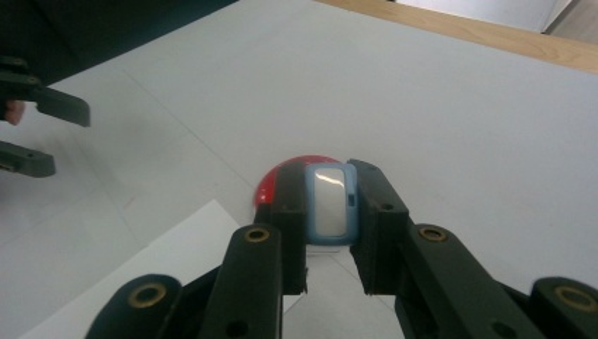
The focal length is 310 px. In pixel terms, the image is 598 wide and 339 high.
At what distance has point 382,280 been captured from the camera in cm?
7.6

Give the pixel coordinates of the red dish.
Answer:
[272, 191]

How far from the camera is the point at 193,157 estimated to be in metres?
0.283

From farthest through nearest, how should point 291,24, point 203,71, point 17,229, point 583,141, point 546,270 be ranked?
point 291,24 → point 203,71 → point 17,229 → point 583,141 → point 546,270

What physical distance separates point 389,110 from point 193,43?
12.18 inches

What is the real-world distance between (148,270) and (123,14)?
1036 mm

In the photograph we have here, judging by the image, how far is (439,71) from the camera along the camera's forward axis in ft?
1.046

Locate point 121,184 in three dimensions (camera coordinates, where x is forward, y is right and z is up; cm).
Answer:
(27.2, -15.8, -1.4)

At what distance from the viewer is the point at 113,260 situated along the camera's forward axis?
221mm

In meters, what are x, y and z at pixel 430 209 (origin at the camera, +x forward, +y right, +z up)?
(0.213, 0.092, -0.028)

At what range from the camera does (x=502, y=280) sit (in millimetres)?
176

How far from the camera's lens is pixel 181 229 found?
23.1 centimetres

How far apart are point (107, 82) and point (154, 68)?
61 millimetres

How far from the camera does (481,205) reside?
210 millimetres

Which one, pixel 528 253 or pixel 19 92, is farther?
pixel 19 92

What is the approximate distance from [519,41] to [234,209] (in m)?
0.391

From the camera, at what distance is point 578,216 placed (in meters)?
0.195

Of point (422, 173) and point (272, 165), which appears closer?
point (422, 173)
